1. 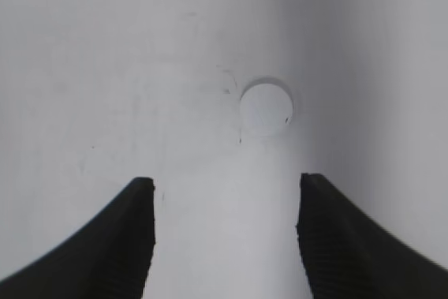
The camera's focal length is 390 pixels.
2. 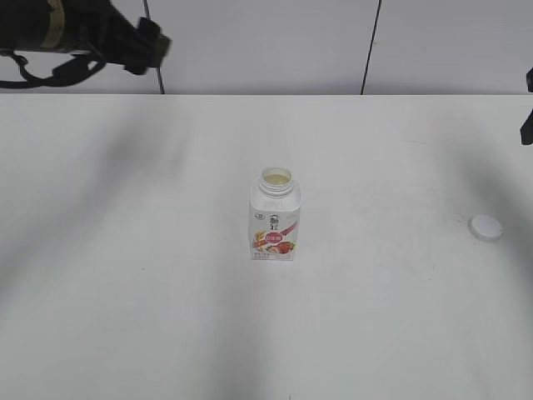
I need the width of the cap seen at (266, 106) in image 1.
Roughly 3.7 cm.

